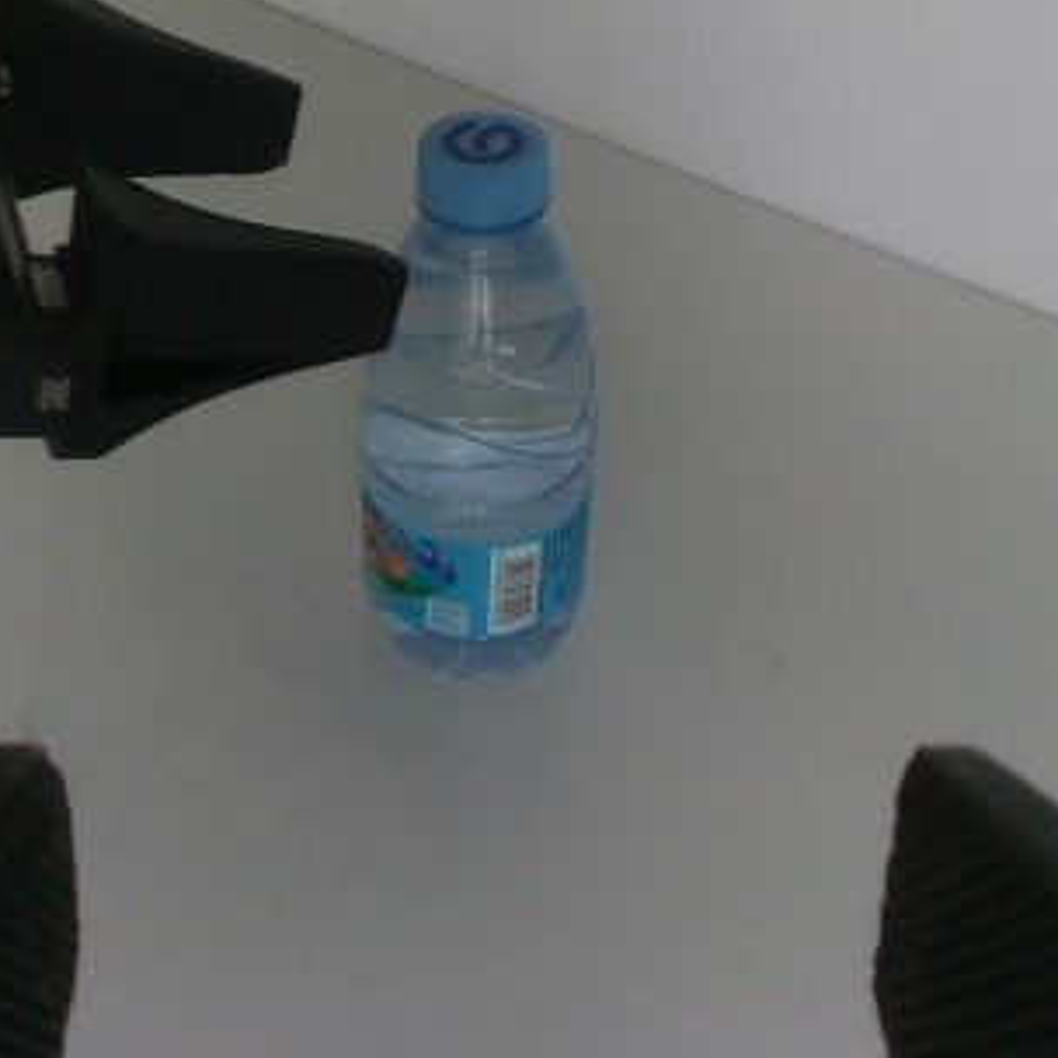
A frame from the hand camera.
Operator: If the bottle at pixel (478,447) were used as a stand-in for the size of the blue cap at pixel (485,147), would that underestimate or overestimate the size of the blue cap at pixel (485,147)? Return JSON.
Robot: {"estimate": "overestimate"}
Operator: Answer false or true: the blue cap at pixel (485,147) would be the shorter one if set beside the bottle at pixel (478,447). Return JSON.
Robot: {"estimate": "true"}
